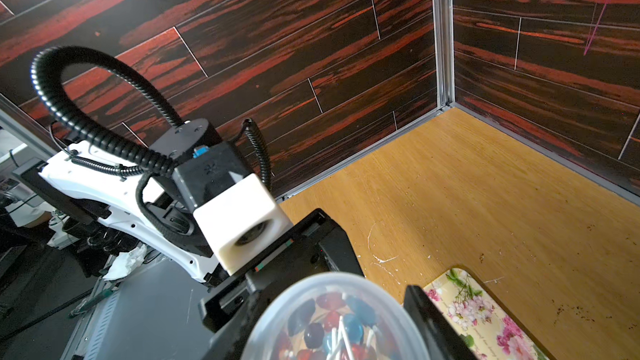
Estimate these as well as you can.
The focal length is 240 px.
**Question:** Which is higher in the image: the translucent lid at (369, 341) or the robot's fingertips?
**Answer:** the robot's fingertips

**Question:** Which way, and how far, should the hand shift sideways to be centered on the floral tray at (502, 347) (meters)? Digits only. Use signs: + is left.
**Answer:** -0.254

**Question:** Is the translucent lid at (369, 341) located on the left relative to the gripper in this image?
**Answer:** no

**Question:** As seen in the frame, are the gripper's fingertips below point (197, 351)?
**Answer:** no

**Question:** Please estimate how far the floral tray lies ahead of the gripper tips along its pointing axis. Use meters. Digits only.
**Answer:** 0.144

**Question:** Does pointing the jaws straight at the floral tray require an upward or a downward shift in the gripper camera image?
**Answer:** down

